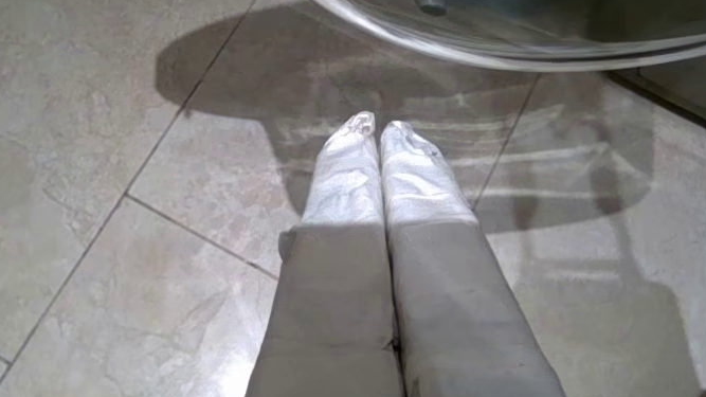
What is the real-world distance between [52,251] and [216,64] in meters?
0.280

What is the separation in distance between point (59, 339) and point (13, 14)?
39.6cm

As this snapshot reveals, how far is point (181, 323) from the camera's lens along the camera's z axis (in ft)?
2.308

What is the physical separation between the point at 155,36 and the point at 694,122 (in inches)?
25.19

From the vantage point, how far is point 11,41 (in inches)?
30.92

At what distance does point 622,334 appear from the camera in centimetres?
73.4

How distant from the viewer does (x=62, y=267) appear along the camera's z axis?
71.2 cm

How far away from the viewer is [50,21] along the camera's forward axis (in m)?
0.798

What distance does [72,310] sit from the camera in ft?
2.292

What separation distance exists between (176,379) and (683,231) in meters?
0.568

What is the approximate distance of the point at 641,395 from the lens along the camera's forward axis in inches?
28.21

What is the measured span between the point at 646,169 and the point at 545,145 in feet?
0.380

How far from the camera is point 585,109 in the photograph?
0.812 m

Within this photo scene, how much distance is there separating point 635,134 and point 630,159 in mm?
32

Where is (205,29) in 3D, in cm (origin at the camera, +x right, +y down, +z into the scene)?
(-17.6, -20.2, 80.9)

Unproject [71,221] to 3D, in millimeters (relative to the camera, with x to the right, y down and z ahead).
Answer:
(-304, 25, 726)

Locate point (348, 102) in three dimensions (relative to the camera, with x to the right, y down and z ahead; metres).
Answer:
(-0.006, -0.111, 0.794)

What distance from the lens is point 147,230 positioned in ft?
2.397
